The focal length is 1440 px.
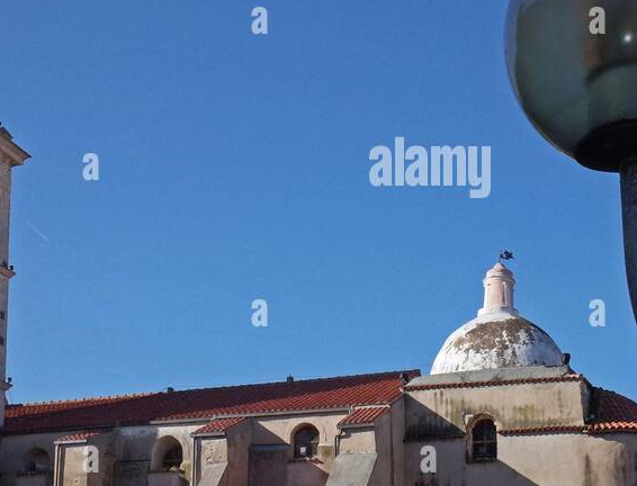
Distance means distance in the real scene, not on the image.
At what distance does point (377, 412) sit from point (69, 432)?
321 inches

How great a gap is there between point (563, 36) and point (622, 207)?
1.18 ft

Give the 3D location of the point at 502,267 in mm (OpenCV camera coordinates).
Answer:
(5066, 668, 39335)

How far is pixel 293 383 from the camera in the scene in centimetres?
3817

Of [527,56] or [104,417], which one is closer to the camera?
[527,56]

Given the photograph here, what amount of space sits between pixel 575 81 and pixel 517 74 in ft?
0.49

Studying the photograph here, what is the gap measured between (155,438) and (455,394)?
7.47 meters

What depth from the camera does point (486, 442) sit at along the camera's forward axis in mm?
34868

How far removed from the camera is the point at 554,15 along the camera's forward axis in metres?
2.76

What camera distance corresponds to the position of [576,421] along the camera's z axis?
1341 inches

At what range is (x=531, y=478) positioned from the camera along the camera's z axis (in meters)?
33.9

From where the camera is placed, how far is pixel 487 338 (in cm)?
3728

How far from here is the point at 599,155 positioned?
282 cm

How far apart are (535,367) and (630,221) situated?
33137mm

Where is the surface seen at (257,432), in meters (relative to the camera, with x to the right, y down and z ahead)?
(-1.48, 4.63, 35.39)

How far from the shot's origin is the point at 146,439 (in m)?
36.0

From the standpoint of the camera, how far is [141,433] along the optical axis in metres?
36.2

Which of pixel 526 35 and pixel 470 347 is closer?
pixel 526 35

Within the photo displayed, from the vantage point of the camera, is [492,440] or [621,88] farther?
[492,440]

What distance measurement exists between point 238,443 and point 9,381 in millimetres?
7625

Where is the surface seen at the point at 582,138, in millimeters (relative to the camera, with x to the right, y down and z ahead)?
(519, -205, 2795)
